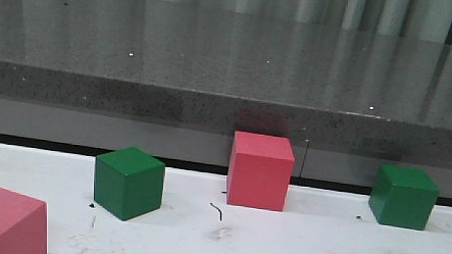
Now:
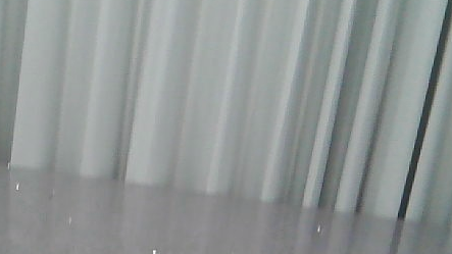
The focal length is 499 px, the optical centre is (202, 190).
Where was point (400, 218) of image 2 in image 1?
[448, 43]
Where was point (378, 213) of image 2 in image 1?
[423, 37]
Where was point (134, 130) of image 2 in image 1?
out of view
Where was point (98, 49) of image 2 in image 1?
out of view
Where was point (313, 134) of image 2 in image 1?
out of view
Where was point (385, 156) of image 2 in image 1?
out of view
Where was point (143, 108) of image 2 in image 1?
out of view
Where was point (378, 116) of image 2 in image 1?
out of view
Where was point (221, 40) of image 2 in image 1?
out of view
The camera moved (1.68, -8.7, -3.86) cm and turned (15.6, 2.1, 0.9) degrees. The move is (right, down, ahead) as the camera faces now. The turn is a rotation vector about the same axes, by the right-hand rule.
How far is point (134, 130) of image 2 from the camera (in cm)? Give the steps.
Match in image 1: out of view, so can't triangulate
Depth: about 120.7 cm
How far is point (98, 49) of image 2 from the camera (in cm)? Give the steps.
Match in image 1: out of view, so can't triangulate
Depth: about 113.7 cm
